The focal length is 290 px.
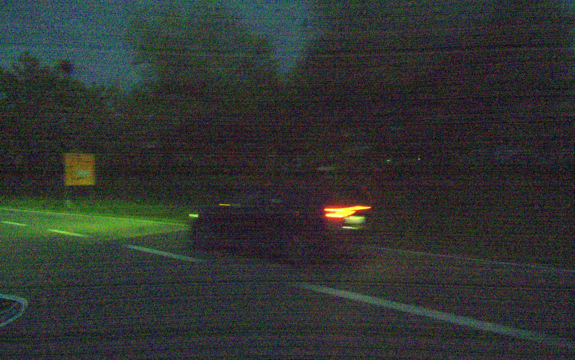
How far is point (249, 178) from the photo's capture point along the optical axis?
55.4 ft

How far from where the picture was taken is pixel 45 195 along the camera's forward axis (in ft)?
107

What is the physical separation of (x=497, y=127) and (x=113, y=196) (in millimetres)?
26291

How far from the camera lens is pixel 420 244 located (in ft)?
28.2

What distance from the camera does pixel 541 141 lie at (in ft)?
33.0

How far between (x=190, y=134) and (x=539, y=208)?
1838 cm

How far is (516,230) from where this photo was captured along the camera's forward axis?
8.61 m

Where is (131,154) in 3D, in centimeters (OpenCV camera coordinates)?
(-1247, -238, 2338)

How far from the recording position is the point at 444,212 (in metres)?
10.4

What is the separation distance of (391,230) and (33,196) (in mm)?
40396

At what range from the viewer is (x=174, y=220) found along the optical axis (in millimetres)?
15128

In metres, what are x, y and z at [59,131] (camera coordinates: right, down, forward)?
(-27.23, -6.15, 35.11)

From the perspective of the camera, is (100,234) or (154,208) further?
(154,208)

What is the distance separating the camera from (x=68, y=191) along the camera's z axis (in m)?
28.9

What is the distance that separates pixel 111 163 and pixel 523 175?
29.2 meters

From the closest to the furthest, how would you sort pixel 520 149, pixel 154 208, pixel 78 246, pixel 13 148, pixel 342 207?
pixel 342 207
pixel 78 246
pixel 520 149
pixel 154 208
pixel 13 148

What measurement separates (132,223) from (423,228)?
12.7 meters

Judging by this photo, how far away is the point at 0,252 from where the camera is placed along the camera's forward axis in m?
7.38

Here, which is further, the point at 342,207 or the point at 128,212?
the point at 128,212

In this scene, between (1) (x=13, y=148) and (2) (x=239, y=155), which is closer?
(2) (x=239, y=155)

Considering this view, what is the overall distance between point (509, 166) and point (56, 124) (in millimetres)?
41824

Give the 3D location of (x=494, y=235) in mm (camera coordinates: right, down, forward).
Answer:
(5980, 1391, 8490)

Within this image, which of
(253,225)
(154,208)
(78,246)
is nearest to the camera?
(253,225)
